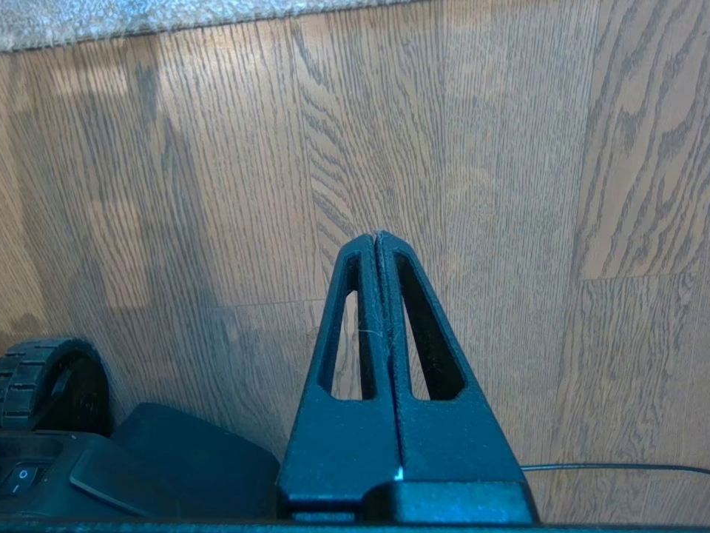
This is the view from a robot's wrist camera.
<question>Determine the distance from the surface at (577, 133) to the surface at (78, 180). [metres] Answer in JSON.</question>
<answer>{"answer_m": 0.474}</answer>
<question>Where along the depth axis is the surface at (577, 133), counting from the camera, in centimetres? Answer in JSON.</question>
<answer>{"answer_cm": 43.3}</answer>
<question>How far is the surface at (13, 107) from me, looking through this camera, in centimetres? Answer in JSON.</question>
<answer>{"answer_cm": 42.8}</answer>
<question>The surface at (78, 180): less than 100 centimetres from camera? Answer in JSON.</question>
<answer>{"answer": true}</answer>
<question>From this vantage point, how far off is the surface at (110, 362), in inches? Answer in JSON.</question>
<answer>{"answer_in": 21.5}</answer>
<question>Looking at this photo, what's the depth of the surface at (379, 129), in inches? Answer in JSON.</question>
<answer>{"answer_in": 17.1}</answer>
